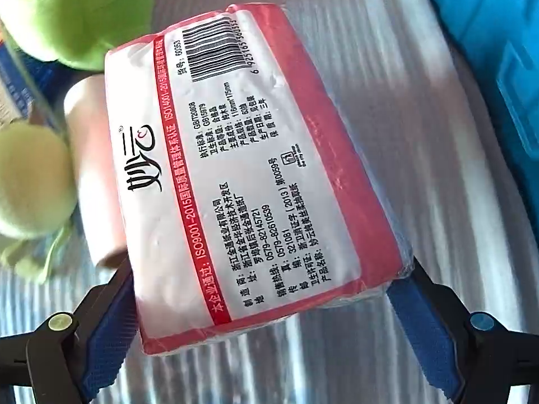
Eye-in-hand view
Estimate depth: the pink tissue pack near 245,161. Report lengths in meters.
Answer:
Roughly 0.092 meters.
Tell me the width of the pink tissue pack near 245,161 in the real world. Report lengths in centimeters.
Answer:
Roughly 6.8 centimeters.
